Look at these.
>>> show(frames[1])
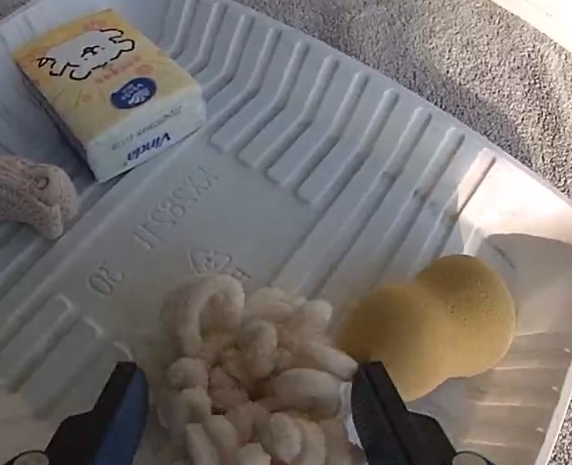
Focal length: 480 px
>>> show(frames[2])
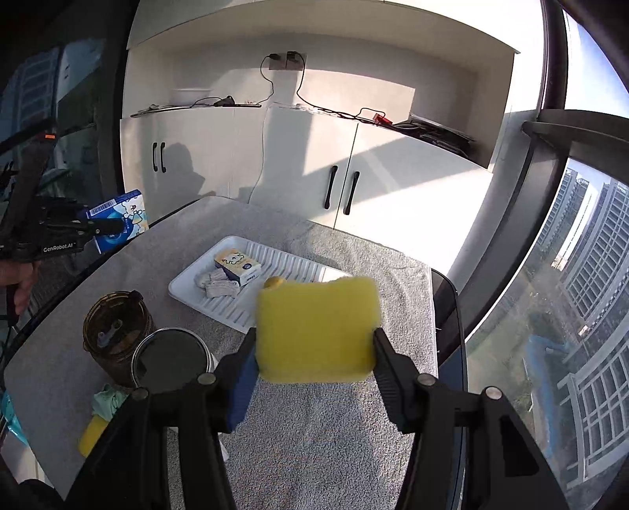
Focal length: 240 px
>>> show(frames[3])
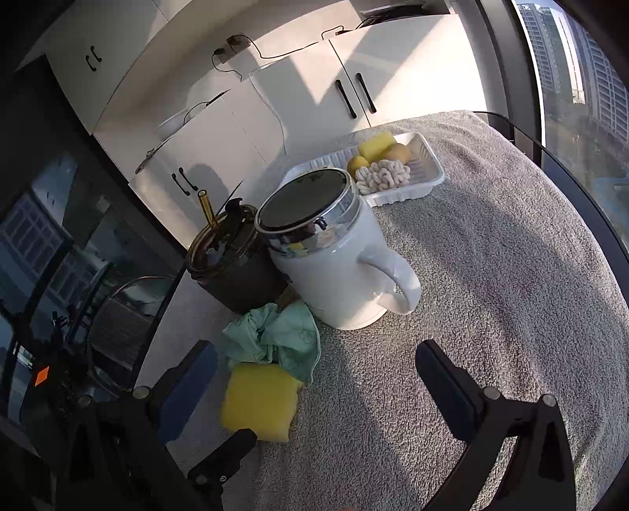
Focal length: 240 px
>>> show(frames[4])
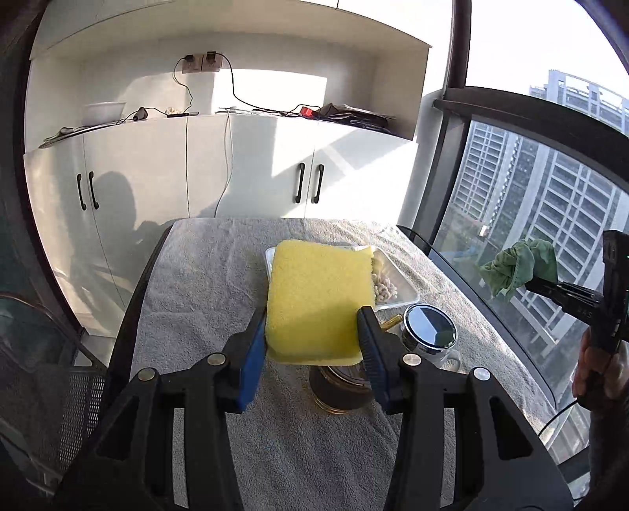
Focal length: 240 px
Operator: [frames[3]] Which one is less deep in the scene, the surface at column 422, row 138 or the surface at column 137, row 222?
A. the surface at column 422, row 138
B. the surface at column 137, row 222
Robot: A
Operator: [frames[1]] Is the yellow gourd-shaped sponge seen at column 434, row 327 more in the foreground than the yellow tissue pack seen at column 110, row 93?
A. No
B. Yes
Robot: B
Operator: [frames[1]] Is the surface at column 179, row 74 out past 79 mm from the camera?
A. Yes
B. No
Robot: A
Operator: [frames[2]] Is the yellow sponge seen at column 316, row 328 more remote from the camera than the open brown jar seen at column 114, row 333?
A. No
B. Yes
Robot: A
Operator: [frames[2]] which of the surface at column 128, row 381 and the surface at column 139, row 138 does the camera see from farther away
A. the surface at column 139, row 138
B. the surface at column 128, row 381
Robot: A
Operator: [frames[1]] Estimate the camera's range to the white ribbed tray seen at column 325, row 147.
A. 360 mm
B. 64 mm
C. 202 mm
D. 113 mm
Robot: C
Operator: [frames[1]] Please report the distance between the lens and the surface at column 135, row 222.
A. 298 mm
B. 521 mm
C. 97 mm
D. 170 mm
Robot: D
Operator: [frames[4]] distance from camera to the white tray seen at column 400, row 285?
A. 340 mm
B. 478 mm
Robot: B
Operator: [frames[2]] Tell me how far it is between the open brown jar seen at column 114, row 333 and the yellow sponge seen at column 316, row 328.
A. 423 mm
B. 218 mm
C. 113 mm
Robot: B
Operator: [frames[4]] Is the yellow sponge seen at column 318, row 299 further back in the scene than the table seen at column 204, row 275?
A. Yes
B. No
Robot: B
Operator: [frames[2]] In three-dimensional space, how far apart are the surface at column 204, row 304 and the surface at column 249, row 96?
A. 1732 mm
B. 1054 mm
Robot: B
